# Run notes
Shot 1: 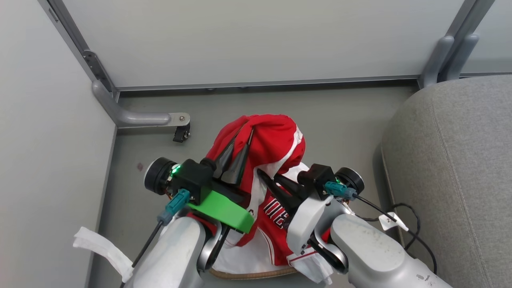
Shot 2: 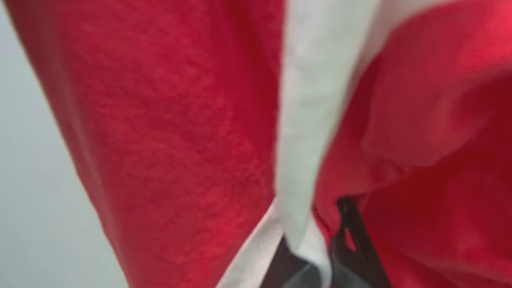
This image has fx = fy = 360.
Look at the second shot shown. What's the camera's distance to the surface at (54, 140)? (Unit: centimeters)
44.8

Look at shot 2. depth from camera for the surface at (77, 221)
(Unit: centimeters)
49.5

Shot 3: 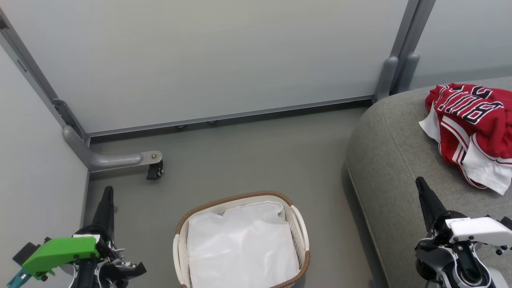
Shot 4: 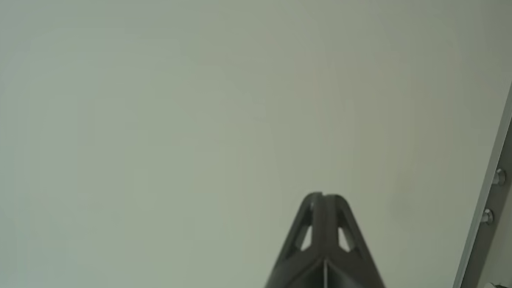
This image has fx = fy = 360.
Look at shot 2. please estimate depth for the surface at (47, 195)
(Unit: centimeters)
46.1

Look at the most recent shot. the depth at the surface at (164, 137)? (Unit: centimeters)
67.0

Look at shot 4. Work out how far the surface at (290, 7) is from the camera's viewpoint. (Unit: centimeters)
57.4

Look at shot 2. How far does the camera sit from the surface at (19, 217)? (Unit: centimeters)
44.8

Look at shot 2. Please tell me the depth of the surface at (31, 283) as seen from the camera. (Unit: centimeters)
48.1

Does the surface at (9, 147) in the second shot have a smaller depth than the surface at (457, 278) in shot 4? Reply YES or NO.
YES

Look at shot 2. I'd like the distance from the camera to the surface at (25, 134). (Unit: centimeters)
42.7

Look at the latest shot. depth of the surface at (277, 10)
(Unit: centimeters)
57.7

